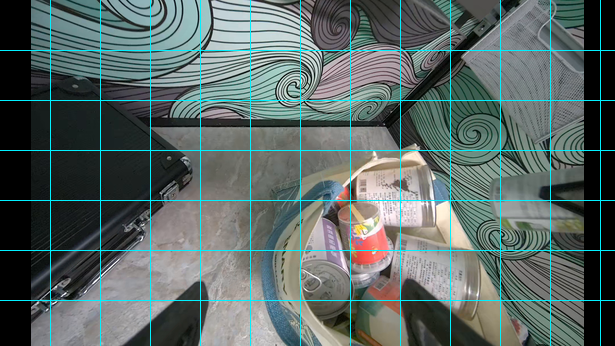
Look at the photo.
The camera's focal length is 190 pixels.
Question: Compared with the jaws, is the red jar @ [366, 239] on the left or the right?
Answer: Right.

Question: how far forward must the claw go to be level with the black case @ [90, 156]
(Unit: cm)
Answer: 17.4 cm.

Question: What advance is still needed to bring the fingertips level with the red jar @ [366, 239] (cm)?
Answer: 12.0 cm.

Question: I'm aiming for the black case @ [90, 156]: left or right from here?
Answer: Left.

